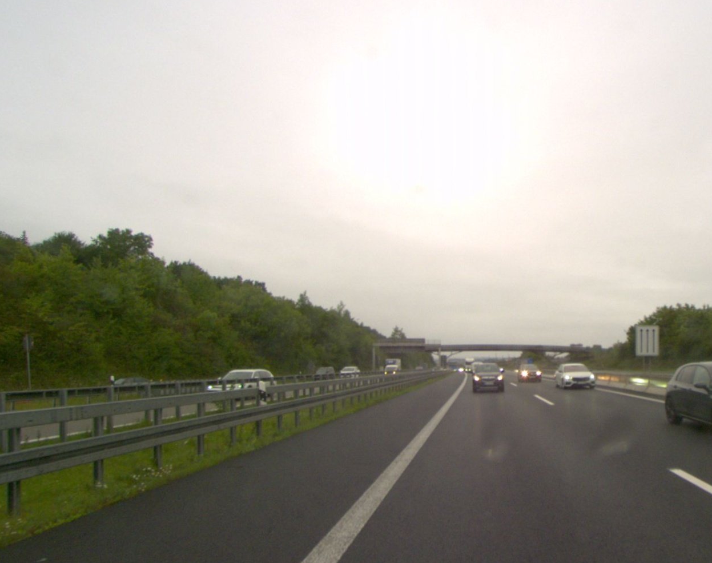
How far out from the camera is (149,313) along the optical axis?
55.7 metres

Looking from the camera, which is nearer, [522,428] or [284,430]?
[522,428]

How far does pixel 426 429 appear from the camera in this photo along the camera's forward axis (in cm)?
1304

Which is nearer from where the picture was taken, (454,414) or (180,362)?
(454,414)

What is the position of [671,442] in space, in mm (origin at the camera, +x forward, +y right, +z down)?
(8654, 6091, 3040)

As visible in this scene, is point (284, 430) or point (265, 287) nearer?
point (284, 430)

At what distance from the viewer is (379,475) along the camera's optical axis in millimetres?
7776

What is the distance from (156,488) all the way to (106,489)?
1265 mm

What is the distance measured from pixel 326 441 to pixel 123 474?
13.0 ft

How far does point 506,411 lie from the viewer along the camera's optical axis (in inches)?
657

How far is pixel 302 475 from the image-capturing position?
826cm

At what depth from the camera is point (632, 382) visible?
76.5 feet

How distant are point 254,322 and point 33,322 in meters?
32.9

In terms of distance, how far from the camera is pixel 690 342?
66.4 m

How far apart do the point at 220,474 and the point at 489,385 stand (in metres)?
21.7

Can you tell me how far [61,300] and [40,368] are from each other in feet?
28.2

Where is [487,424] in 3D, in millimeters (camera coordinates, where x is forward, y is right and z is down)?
(13461, 3640, 3885)

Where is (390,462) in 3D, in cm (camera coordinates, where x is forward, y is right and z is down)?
(889, 64, 317)

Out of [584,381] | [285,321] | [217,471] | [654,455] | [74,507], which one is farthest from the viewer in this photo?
[285,321]

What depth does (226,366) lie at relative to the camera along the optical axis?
6243 cm

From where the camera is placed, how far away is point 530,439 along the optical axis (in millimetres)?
10428

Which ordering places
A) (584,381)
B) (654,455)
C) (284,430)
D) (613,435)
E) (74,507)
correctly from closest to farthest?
(74,507) < (654,455) < (613,435) < (284,430) < (584,381)

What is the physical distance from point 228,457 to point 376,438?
348cm
